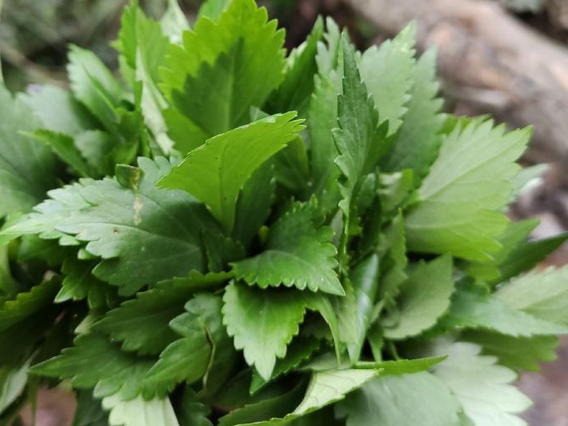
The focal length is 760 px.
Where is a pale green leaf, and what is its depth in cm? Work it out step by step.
Position in the image: (125, 226)
Edges: (8, 226), (200, 239)
Size in pixels = sqrt((200 - 8)^2 + (239 - 226)^2) = 192 px
Real size ≈ 7.5 cm
Depth = focal length * real size / size in pixels = 760 * 7.5 / 192 = 29.7 cm
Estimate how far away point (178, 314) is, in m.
0.311
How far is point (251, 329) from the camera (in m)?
0.292
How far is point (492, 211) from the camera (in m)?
0.314
